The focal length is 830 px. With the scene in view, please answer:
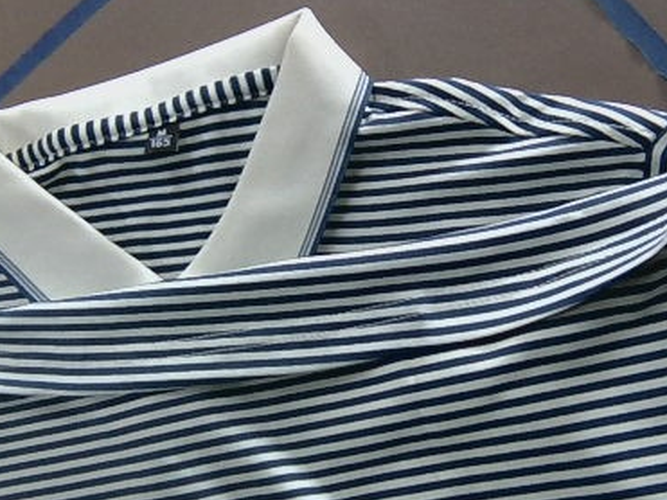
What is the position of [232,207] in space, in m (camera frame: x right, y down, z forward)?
(-0.041, -0.017, 0.345)

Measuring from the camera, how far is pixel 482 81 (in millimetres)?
329

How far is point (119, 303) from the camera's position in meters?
0.348

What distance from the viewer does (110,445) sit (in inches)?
13.67

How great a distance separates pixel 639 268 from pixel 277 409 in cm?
14.9

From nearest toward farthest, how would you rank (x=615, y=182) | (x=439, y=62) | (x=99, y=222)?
(x=615, y=182)
(x=439, y=62)
(x=99, y=222)

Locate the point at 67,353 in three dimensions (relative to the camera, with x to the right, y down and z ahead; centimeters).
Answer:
(-11.1, 4.3, 35.3)

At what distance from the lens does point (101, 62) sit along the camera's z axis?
38.3 cm

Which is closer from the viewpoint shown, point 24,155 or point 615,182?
point 615,182

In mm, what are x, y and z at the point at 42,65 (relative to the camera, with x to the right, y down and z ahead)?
(-132, -83, 392)

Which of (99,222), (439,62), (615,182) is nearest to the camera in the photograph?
(615,182)

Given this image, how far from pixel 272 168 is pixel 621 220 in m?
0.138

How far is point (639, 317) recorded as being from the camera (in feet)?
0.970

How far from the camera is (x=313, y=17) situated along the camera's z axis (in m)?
0.348

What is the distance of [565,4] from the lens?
32.4 cm

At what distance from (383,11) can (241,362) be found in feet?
0.506

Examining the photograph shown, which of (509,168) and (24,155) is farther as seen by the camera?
(24,155)

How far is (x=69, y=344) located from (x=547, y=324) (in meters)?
0.196

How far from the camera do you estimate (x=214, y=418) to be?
0.336 metres

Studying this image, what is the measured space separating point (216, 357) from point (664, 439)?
173 millimetres

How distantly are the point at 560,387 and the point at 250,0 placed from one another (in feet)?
0.680

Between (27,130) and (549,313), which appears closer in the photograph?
(549,313)

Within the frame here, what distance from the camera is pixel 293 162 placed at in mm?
339
